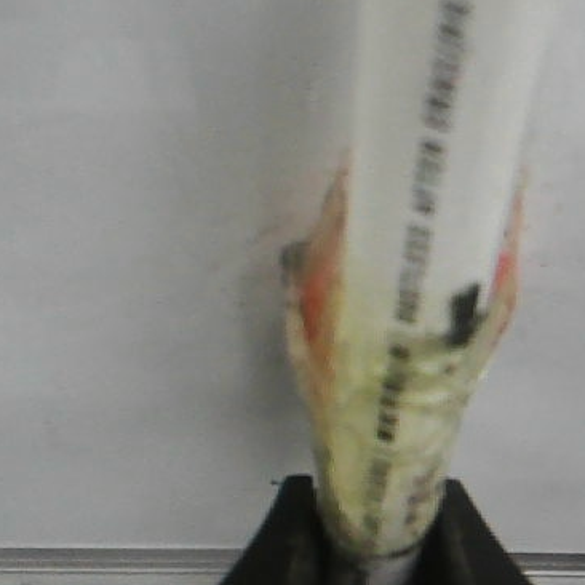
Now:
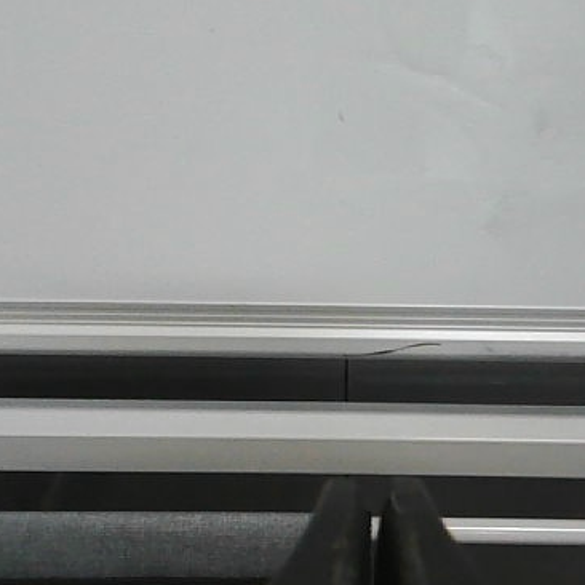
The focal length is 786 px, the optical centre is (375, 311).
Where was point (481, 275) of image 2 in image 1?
out of view
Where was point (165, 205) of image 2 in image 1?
out of view
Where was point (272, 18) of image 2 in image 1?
out of view
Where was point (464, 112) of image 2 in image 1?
out of view
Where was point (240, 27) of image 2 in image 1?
out of view
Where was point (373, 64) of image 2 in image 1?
out of view
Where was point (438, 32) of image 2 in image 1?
out of view
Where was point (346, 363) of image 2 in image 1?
out of view
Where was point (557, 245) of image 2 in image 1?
out of view
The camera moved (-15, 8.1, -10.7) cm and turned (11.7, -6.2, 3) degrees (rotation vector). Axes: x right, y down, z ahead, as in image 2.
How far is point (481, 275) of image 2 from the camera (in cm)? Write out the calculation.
Same point in image 1: out of view, so can't triangulate
Depth by eye ≈ 24.5 cm
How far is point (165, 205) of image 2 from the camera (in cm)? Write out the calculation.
Same point in image 1: out of view, so can't triangulate
Depth by eye ≈ 23.0 cm
